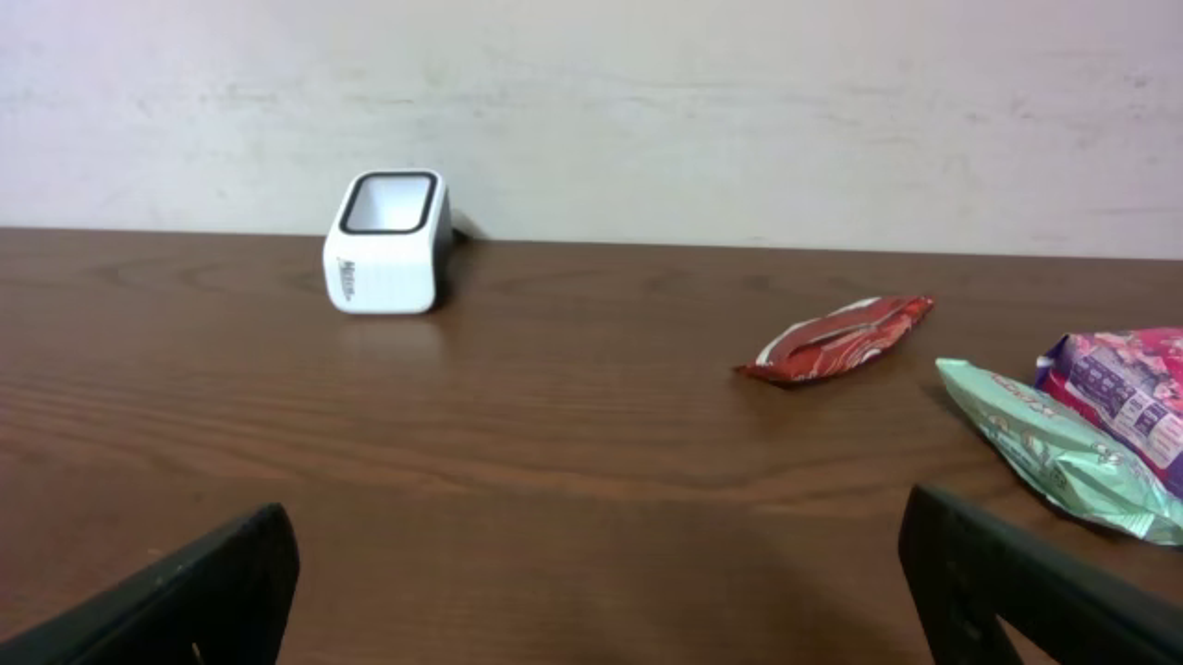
Input: Determine whether the red packet at (836, 340) is narrower than 70 millimeters.
Output: yes
Input: Compare the depth of the green packet at (1050, 449) and the red packet at (836, 340). Which is farther?
Output: red packet
Input: Pick the farther one: the scanner or the pink packet at (1128, 392).
Output: scanner
Input: What's the spatial distance between the scanner at (387, 241) and the green packet at (1050, 449), in millimeters? Just the number.
Output: 440
